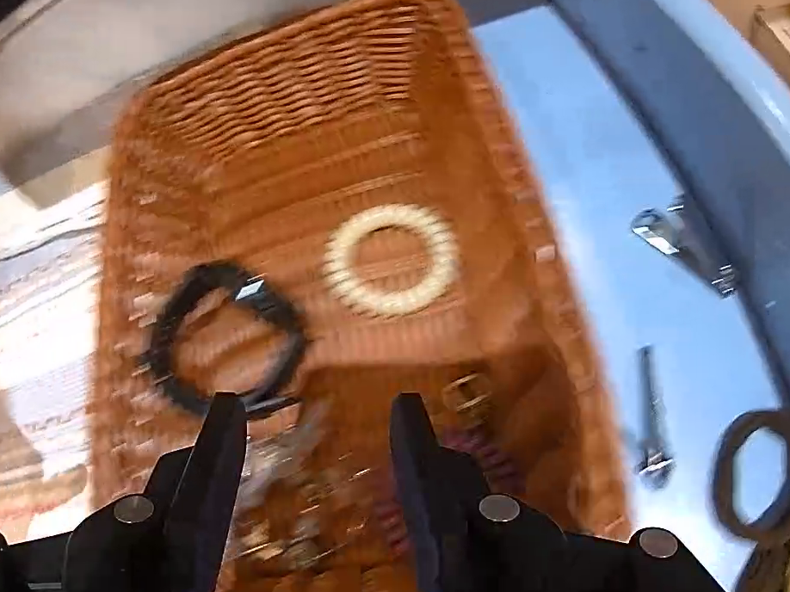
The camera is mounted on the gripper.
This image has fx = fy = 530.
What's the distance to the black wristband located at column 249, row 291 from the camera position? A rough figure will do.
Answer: 202 mm.
